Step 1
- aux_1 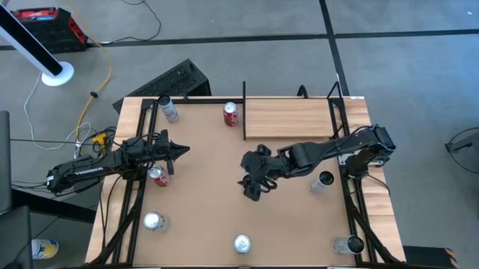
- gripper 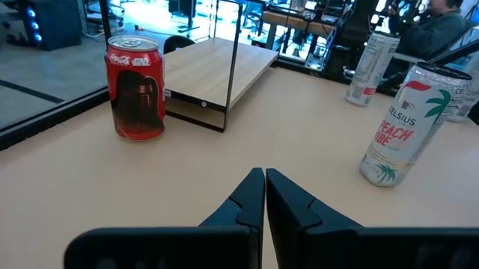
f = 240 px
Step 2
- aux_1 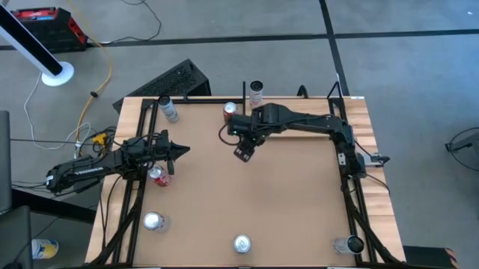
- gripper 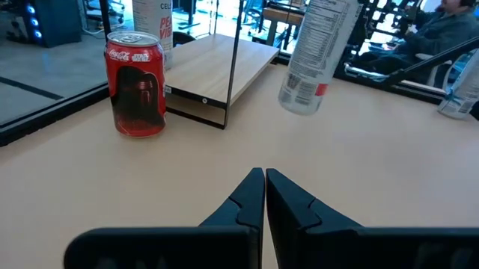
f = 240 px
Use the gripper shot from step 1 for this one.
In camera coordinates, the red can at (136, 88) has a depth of 0.272 meters.
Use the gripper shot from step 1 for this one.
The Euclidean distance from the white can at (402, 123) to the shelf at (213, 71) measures 0.328 meters.
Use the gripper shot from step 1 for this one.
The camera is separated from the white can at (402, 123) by 0.267 meters.
